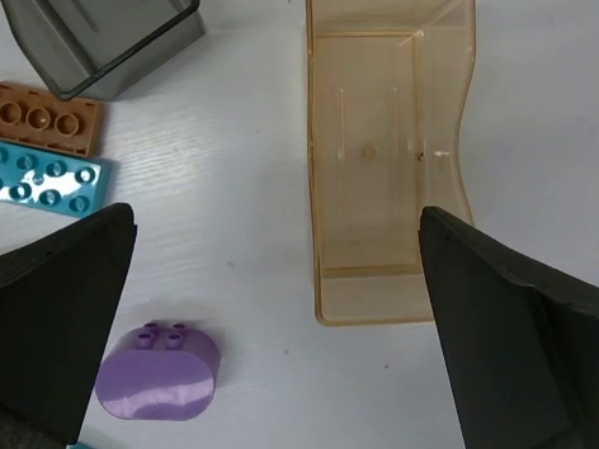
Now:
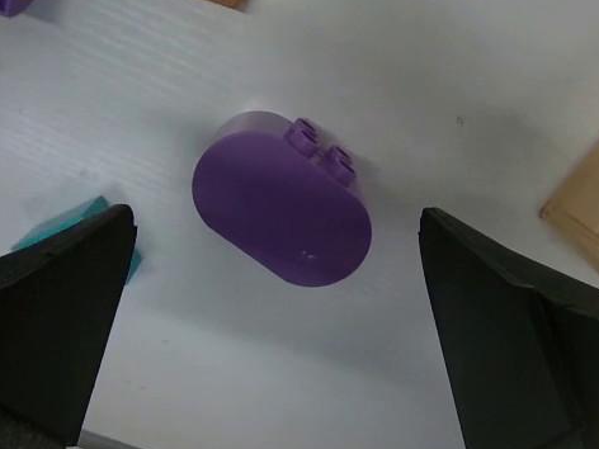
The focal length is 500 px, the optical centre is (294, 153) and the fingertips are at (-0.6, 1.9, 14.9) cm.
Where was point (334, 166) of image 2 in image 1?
[168, 342]
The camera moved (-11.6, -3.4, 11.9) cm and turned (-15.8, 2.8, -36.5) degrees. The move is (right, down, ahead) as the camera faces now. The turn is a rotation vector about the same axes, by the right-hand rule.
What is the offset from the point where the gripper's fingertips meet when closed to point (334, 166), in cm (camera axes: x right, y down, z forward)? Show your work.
Same point in image 1: (168, 342)
Lens distortion: small
Corrected for the turn = (168, 342) rotated by (15.8, -2.8, 36.5) degrees = (104, 92)
Shift in x = 104 − 334 = -230 px
Pixels from centre = 104 − 294 = -190 px
Depth = (focal length × move right − pixels from centre × move ahead) ÷ shift = (500 × (-11.6) − (-190) × 11.9) ÷ (-230) = (-5800 − (-2261)) ÷ (-230) = -3539 ÷ (-230) = 15.4 cm
Right of the camera = (x − centre x) × depth ÷ focal length = (334 − 294) × 15.4 ÷ 500 = 1.2 cm
Down from the camera = (y − centre y) × depth ÷ focal length = (166 − 153) × 15.4 ÷ 500 = 0.4 cm
Offset = (right, down, depth) − fingertips = (1.2, 0.4, 15.4) − (-0.6, 1.9, 14.9) = (1.8, -1.5, 0.5) cm
Would closing now pinch that exact spot? maybe
